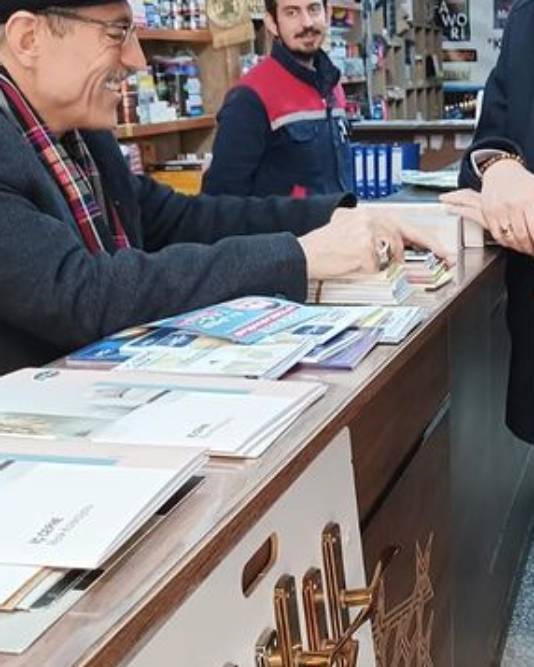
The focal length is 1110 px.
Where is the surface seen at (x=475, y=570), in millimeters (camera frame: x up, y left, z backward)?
(-529, -464, -2437)

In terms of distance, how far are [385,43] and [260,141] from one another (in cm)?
462

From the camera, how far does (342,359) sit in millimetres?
1388

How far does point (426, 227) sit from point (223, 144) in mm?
1682

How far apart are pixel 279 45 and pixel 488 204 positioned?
233cm

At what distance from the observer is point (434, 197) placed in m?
3.32

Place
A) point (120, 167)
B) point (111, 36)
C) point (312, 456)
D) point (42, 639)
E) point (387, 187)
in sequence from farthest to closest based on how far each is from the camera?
1. point (387, 187)
2. point (120, 167)
3. point (111, 36)
4. point (312, 456)
5. point (42, 639)

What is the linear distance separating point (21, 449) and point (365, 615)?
0.44 metres

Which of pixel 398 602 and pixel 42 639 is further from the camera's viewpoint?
pixel 398 602

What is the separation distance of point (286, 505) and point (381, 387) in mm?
353

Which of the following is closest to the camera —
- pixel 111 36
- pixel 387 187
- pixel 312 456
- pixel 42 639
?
pixel 42 639

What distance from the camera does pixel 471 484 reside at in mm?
2372

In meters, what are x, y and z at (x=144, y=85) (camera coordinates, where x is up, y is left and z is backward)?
(0.97, 0.47, -4.43)

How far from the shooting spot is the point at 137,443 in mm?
1037

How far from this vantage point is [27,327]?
1518mm

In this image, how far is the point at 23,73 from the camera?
5.43ft

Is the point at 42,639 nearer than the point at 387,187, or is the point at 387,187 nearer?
the point at 42,639

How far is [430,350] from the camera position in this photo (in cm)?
188

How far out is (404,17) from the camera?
29.0 feet

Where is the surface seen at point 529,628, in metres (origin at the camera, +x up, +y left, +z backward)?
(-0.82, -0.73, -3.03)

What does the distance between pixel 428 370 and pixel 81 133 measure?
71cm

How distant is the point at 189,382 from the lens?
1.27 m

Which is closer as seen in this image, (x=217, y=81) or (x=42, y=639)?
(x=42, y=639)
